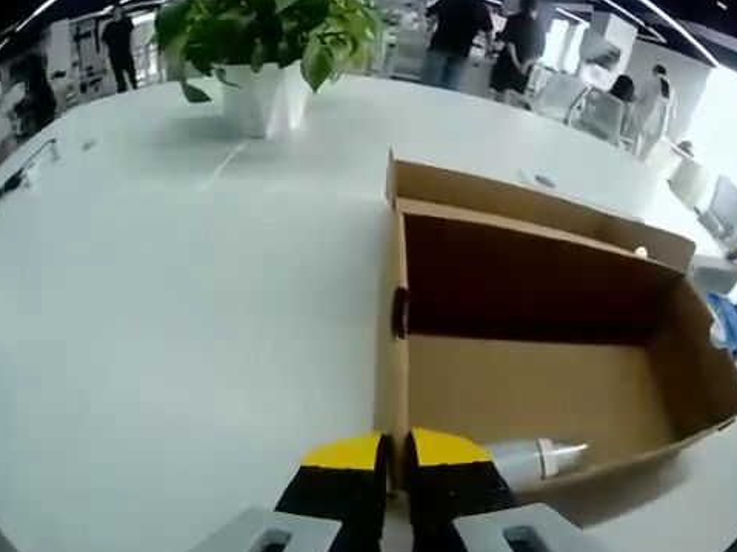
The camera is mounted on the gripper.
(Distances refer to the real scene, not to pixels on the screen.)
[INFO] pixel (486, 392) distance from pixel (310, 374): 12 cm
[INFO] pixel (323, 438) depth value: 18 cm
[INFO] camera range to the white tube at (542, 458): 15 cm
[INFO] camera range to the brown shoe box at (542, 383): 21 cm
